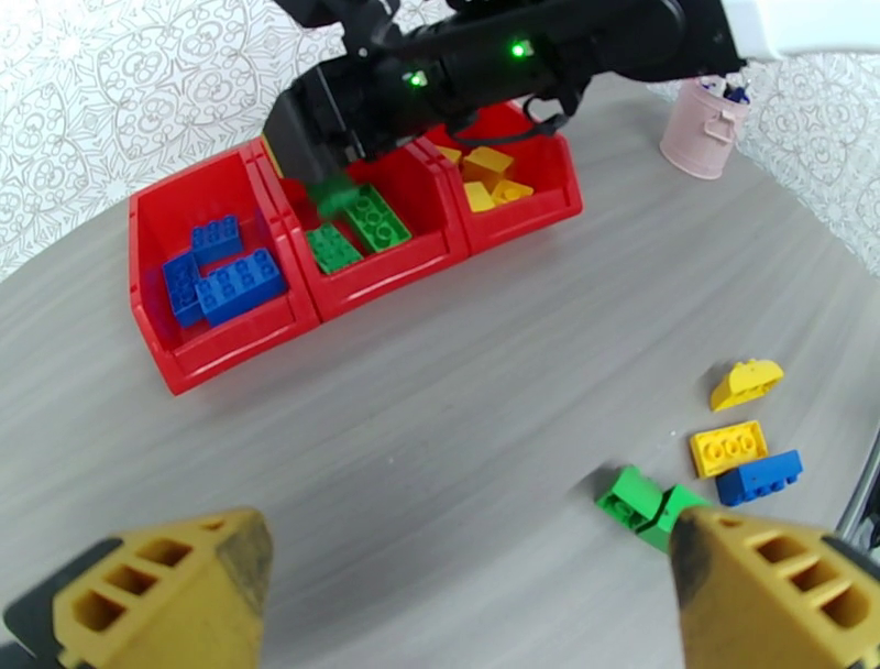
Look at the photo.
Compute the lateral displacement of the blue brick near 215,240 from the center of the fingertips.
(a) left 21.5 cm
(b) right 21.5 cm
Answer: (a) left 21.5 cm
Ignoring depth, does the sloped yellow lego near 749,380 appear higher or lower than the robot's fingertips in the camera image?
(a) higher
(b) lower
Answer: (a) higher
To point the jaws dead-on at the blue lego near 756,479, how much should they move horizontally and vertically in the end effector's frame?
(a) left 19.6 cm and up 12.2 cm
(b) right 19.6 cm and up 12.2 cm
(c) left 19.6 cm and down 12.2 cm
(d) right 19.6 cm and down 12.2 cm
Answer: (d) right 19.6 cm and down 12.2 cm
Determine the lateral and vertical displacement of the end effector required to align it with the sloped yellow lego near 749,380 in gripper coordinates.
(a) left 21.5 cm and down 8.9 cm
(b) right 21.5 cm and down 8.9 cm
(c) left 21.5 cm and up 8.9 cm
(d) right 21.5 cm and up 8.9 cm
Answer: (b) right 21.5 cm and down 8.9 cm
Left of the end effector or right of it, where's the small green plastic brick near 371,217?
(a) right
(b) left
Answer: (b) left
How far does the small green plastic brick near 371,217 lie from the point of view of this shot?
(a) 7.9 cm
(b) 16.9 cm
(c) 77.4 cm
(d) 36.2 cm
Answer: (d) 36.2 cm
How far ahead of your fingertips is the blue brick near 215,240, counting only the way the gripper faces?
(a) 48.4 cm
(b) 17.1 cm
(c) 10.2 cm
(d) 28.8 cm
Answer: (d) 28.8 cm
